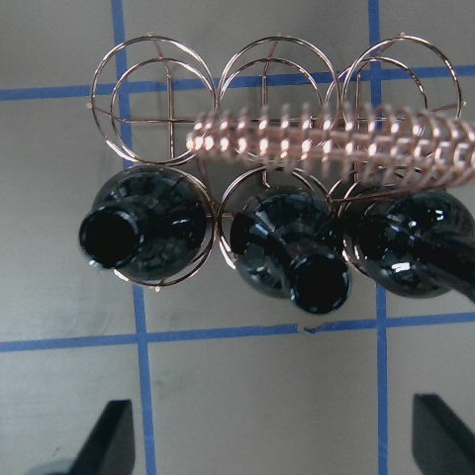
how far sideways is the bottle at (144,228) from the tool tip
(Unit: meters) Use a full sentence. Measured sideways from the fingers, the position of the bottle at (144,228) is 0.050 m left.
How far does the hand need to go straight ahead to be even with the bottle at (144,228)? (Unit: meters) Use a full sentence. Along where the gripper points, the separation between its tips and the bottle at (144,228) is 0.035 m.
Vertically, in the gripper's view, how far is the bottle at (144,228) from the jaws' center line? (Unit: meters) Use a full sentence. The tool-frame vertical offset from the gripper line to the bottle at (144,228) comes out to 0.060 m up.
